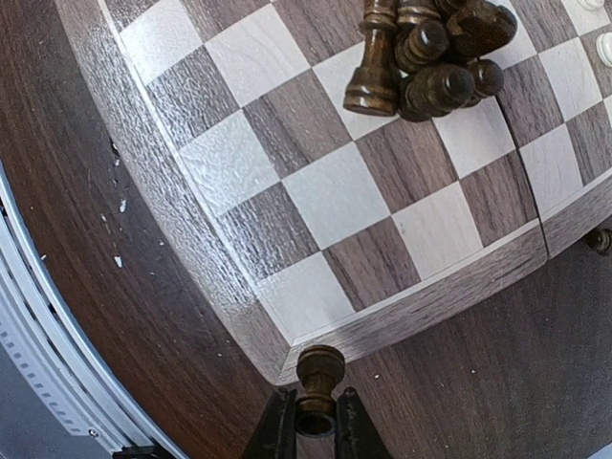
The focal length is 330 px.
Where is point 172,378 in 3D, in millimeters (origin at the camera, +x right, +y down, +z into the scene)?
(-88, 96, 179)

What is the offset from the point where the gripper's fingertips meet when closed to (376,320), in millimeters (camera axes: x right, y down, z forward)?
(26, -15, 38)

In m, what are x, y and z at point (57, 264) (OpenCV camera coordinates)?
(-0.162, 0.024, 0.164)

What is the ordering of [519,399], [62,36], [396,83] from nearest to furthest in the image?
[396,83]
[62,36]
[519,399]

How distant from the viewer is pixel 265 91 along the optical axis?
109mm

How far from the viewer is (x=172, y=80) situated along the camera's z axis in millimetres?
109

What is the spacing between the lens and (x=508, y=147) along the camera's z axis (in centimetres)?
10.7

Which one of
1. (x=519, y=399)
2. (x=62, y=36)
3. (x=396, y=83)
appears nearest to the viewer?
(x=396, y=83)

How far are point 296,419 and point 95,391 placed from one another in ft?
0.690

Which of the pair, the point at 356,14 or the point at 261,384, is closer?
the point at 356,14

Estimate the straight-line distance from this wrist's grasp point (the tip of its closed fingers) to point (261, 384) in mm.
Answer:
96

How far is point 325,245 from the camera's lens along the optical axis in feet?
0.402

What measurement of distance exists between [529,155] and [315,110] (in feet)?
0.284

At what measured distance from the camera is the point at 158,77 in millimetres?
109

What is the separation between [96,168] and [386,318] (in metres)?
0.162

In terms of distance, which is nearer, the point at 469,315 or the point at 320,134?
the point at 320,134

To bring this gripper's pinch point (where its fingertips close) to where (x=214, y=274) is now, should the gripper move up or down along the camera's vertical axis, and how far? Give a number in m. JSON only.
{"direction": "up", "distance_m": 0.035}

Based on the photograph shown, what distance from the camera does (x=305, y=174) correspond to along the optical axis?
11.6 centimetres

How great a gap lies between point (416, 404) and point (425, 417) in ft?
0.051

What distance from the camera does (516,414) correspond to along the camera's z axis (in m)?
0.176

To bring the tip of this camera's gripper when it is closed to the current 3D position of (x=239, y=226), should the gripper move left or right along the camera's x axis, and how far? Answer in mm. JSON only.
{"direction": "left", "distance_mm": 29}

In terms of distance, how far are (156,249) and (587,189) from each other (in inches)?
8.32

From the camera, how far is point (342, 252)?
123mm

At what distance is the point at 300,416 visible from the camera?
0.081m

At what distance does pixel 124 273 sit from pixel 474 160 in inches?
7.11

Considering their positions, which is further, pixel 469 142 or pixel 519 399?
pixel 519 399

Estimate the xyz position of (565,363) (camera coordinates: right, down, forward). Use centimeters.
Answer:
(17.6, 9.5, 16.3)
